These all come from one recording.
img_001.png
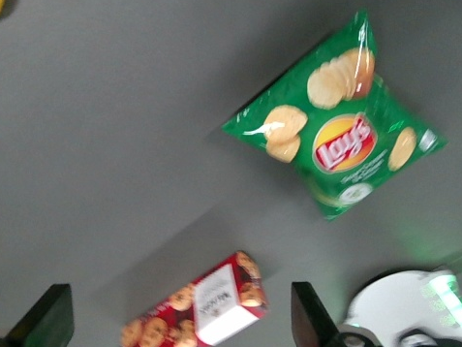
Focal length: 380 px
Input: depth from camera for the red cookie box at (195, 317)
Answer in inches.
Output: 20.2 inches
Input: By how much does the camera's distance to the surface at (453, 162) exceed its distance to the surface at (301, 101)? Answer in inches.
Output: 5.2 inches
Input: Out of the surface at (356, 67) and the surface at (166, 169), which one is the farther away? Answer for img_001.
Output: The surface at (166, 169)
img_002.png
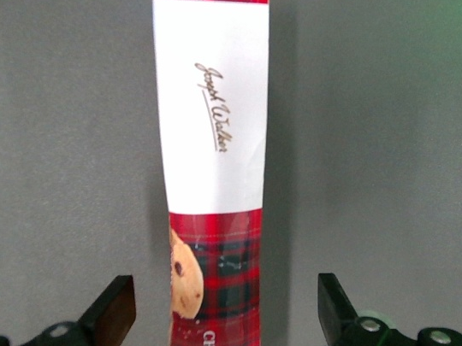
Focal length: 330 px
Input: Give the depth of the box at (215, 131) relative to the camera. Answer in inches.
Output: 4.4 inches
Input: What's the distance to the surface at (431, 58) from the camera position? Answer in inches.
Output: 7.8 inches
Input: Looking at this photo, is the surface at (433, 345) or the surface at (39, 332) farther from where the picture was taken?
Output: The surface at (39, 332)
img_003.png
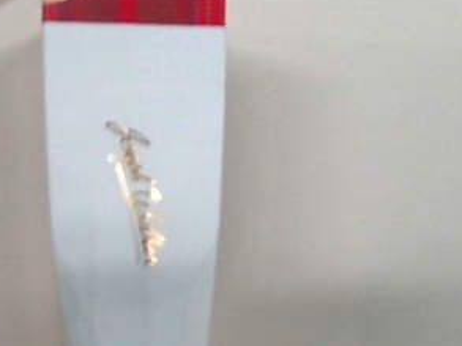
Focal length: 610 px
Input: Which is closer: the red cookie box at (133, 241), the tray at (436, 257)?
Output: The red cookie box
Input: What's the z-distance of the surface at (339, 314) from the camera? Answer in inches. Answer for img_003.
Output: 9.4 inches
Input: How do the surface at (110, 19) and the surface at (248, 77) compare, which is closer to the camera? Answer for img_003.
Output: The surface at (110, 19)
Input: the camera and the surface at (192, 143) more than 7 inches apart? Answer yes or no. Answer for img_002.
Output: No
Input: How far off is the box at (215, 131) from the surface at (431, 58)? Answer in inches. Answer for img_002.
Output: 6.6 inches
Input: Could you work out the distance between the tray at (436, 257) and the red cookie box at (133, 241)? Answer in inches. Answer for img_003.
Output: 6.2 inches
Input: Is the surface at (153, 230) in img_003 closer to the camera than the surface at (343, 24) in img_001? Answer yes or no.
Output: Yes
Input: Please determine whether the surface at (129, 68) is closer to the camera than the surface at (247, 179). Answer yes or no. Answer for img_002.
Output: No
